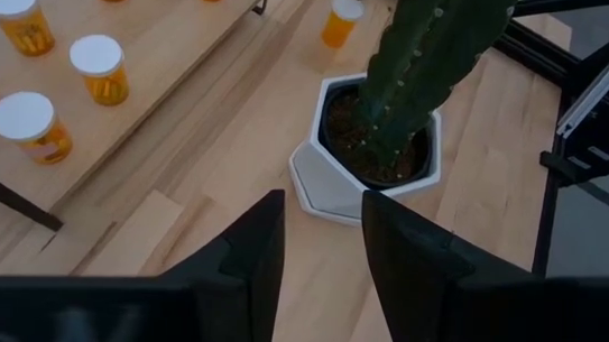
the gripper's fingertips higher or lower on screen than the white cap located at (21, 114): Lower
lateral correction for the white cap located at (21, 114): Left
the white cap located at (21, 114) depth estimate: 30 centimeters
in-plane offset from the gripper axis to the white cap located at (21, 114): Left: 24 centimeters, then down: 2 centimeters
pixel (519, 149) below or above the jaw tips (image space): Above
